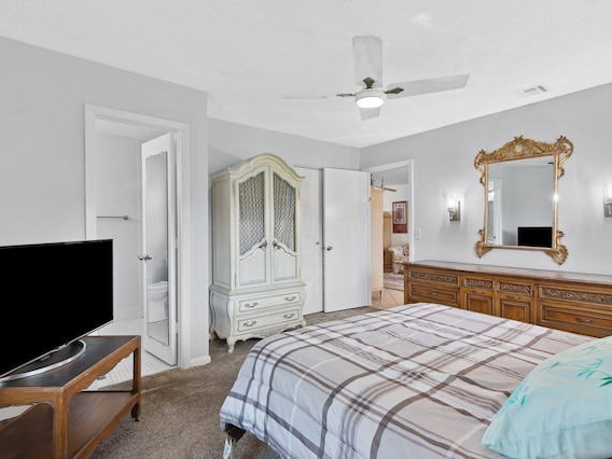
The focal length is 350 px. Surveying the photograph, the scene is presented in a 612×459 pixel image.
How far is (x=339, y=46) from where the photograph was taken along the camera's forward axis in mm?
2334

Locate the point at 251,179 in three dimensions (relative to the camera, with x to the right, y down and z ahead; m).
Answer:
(-0.56, -0.51, 3.55)

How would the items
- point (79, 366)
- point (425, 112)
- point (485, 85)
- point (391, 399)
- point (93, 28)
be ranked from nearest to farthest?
point (391, 399) → point (79, 366) → point (93, 28) → point (485, 85) → point (425, 112)

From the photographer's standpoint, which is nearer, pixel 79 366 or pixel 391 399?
pixel 391 399

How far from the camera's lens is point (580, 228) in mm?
3093

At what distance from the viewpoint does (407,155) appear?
4.61m

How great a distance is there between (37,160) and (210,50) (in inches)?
54.9

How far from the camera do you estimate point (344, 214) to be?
16.2 feet

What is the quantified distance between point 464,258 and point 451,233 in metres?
0.33

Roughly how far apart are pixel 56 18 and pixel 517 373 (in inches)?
120

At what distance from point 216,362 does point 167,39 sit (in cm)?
260

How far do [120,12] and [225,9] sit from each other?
62cm

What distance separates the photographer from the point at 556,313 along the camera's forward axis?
2808mm

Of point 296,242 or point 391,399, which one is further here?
point 296,242

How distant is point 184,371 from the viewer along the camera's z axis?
9.74ft

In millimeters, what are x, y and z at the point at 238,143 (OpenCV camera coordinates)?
(-798, -1016, 4122)

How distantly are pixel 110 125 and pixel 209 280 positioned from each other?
2.15 metres

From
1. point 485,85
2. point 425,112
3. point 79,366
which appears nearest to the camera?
point 79,366

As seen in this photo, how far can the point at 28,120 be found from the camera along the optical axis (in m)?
2.34

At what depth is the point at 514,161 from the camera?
3.54 meters

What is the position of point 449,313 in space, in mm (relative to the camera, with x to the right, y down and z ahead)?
(972, 564, 2328)

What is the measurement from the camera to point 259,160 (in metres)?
3.54

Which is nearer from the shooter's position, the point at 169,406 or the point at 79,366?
the point at 79,366
